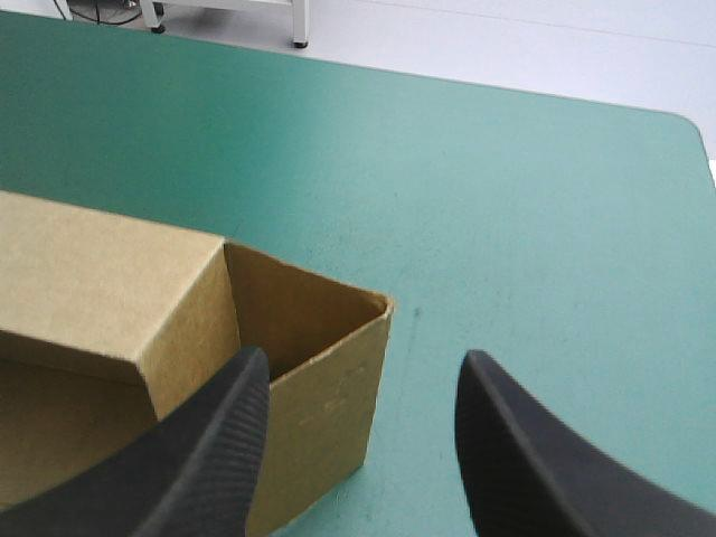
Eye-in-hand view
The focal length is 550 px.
Q1. Looking at this photo, is point (244, 125) or point (303, 22) farther from where the picture was taken? Reply in plain English.
A1. It would be point (303, 22).

Q2. Tell me which of point (517, 239) and the box at pixel (113, 279) is more distant from the lens. Reply in plain English.
A2. It's point (517, 239).

Q3. Out of point (690, 313) and point (234, 104), which one is the farther away? Reply in plain English.
A3. I'd go with point (234, 104).

Q4. Between point (489, 137) and point (385, 416), which is nearer the lens? Reply in plain English.
A4. Point (385, 416), by the look of it.

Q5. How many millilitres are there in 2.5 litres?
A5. There are 2500 millilitres in 2.5 litres.

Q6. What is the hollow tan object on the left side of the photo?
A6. It looks like an open cardboard box.

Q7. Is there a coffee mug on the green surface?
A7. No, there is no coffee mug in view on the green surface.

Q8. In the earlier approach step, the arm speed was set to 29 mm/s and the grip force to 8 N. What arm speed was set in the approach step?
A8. The arm speed was set to 29 mm/s.

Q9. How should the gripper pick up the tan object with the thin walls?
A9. Grip one of its thin walls gently so that it doesn't bend or crush.

